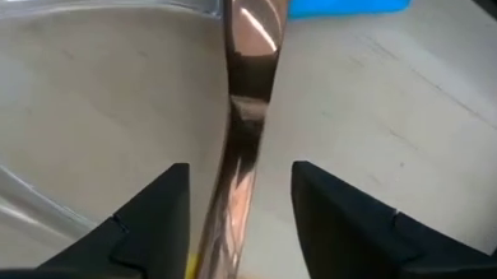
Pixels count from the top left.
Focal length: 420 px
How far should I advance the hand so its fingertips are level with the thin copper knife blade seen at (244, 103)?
1.3 cm
